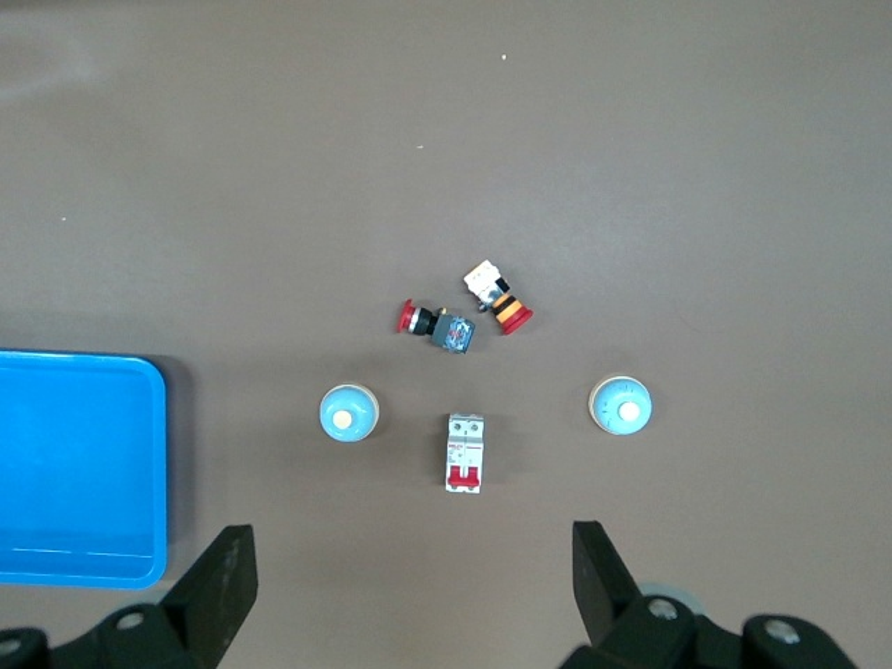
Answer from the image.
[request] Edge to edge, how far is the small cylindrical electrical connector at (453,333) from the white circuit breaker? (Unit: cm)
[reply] 6.5
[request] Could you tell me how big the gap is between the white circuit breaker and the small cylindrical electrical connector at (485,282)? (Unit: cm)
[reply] 9.1
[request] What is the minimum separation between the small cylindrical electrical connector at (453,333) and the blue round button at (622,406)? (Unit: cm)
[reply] 14.2
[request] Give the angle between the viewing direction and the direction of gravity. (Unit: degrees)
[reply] 5
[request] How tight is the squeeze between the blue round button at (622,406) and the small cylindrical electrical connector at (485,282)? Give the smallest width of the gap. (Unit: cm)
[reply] 10.6
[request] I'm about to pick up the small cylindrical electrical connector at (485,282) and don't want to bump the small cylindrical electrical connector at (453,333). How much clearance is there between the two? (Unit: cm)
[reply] 1.9
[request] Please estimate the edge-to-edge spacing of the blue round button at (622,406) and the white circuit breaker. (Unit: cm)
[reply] 11.7
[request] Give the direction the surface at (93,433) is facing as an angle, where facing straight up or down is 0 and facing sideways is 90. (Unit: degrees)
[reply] 1
